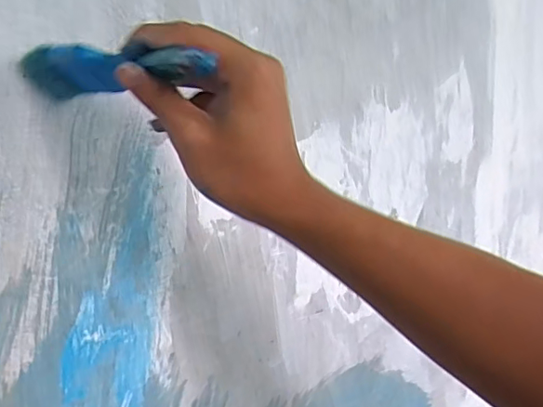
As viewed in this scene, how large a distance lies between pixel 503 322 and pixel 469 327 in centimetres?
1.8

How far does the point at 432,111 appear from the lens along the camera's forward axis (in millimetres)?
668

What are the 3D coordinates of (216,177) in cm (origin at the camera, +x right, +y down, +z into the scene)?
(-3.3, -1.5, 31.4)

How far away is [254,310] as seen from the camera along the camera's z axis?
1.789ft

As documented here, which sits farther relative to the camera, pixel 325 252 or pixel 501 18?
pixel 501 18

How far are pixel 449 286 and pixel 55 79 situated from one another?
0.302 metres

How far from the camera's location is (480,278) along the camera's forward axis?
29.4 centimetres

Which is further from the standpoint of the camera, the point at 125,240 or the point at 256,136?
the point at 125,240

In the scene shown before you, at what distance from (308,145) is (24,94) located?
10.85 inches

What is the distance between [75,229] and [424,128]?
1.434ft

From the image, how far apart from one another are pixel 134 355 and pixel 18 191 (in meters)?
0.175

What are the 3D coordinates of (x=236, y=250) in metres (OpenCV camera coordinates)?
(-0.034, 0.046, 0.521)

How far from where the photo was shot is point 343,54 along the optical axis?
0.573 metres

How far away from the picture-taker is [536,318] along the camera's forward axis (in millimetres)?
280

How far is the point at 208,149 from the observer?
0.307 m

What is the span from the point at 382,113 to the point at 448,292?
363 millimetres

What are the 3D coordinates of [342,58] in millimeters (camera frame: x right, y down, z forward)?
(78, -160, 573)

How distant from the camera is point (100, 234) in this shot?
442mm

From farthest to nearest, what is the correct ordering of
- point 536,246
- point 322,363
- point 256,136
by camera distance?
point 536,246
point 322,363
point 256,136

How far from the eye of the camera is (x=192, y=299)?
1.642 feet

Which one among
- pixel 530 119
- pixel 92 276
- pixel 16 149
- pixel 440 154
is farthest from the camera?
pixel 530 119

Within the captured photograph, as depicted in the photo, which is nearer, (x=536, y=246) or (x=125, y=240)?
(x=125, y=240)

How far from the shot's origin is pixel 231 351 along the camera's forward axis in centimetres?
53.2
